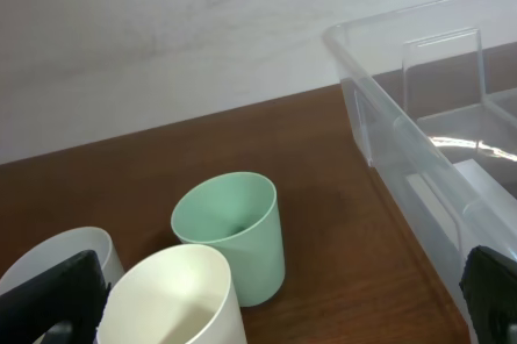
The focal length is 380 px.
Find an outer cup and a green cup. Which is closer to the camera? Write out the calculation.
Outer cup: at (172, 305), depth ≈ 25.5 cm
Green cup: at (225, 212), depth ≈ 32.0 cm
Depths: 25.5 < 32.0
Answer: outer cup
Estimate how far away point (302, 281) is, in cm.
30.6
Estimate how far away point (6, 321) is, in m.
0.063
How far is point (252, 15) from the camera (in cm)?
57.1
